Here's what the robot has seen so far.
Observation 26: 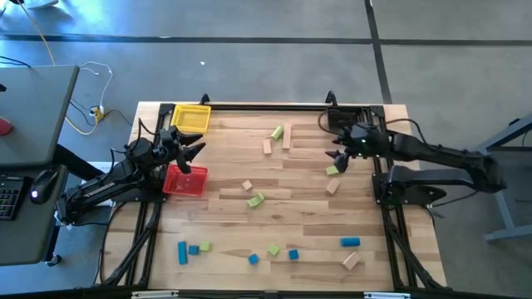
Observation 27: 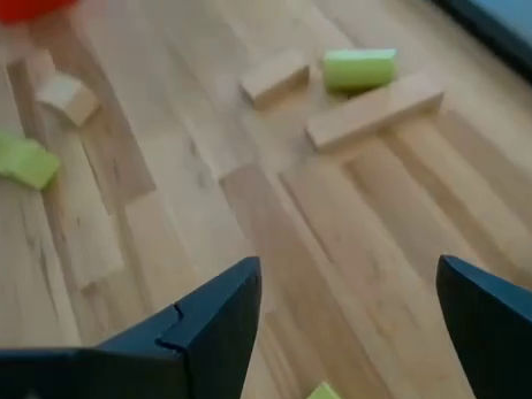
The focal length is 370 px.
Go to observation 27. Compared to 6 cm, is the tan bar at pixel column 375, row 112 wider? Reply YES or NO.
NO
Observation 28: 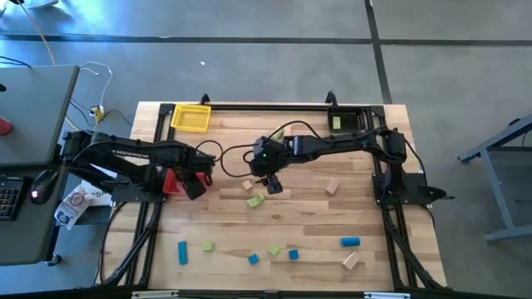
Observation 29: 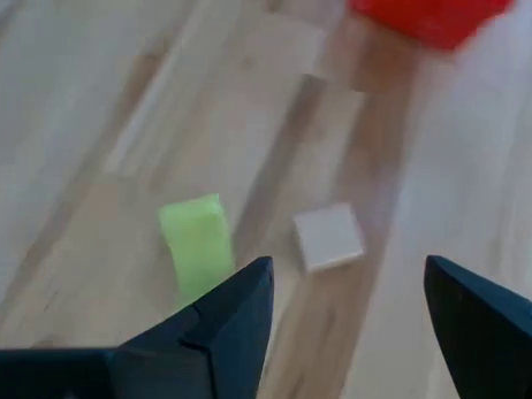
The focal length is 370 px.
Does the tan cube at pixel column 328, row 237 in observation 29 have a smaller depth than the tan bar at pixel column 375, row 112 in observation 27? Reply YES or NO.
YES
